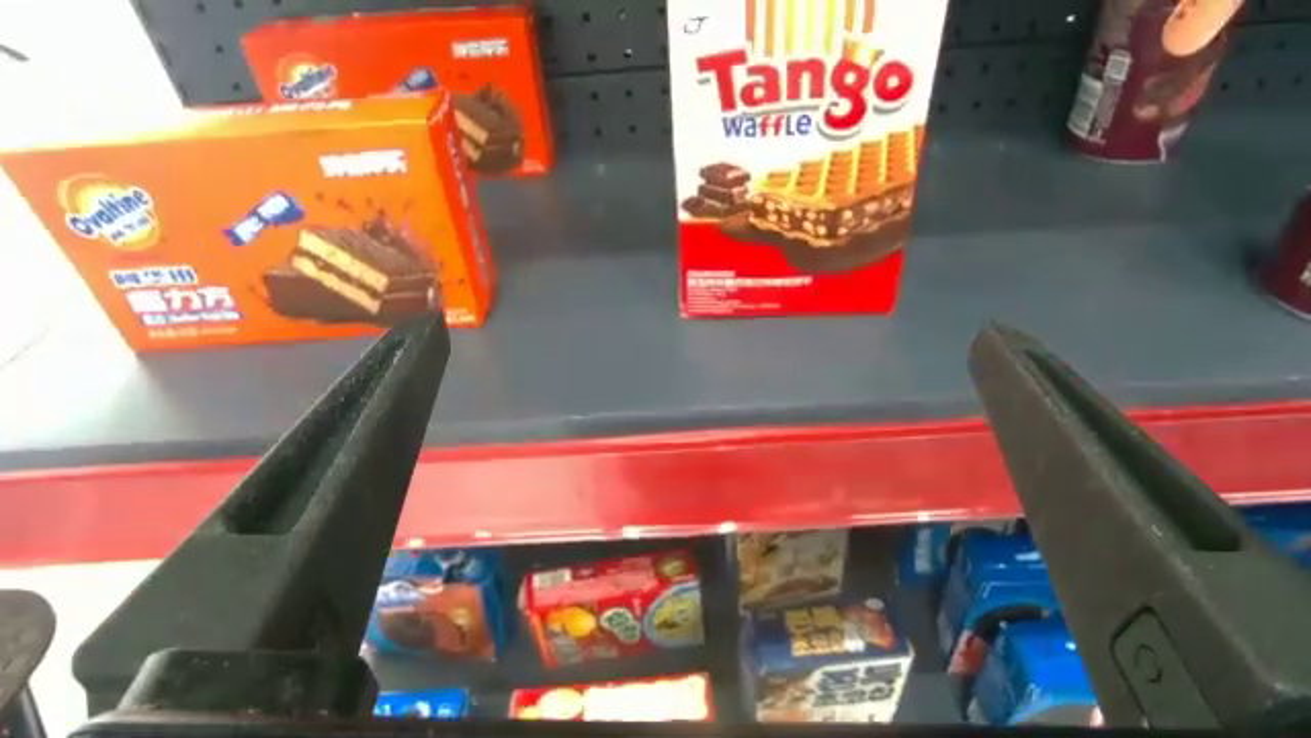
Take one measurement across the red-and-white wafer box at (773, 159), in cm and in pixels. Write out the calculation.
Real size ≈ 9.7 cm
Edge pixels: (674, 159), (918, 159)
Size in pixels = 918 − 674 = 244 px
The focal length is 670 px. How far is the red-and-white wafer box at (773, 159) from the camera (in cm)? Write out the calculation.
Distance = focal length × real size ÷ size in pixels = 670 × 9.7 ÷ 244 = 26.6 cm
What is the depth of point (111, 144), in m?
0.264
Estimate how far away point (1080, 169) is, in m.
0.422
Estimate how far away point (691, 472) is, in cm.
25.8
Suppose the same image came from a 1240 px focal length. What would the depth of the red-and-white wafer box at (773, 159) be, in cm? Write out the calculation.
Distance = focal length × real size ÷ size in pixels = 1240 × 9.7 ÷ 244 = 49.3 cm
